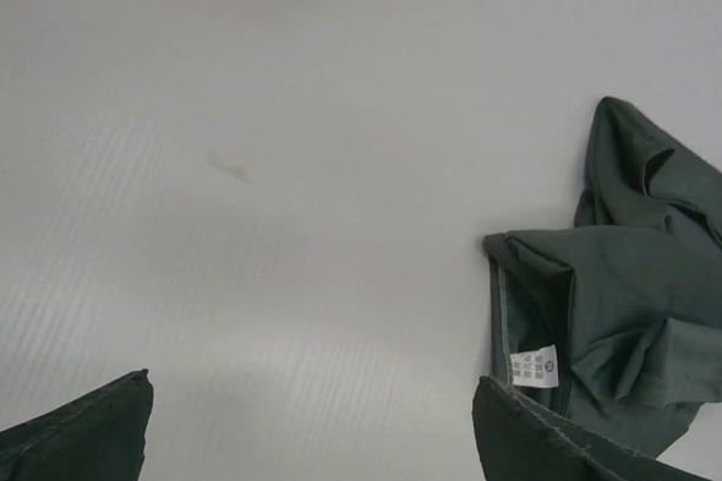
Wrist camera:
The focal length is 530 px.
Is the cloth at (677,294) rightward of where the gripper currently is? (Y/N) Y
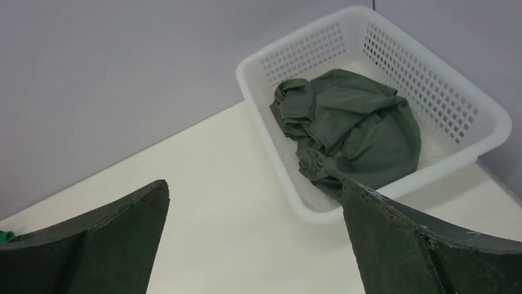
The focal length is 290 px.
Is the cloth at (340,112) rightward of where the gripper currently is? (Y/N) Y
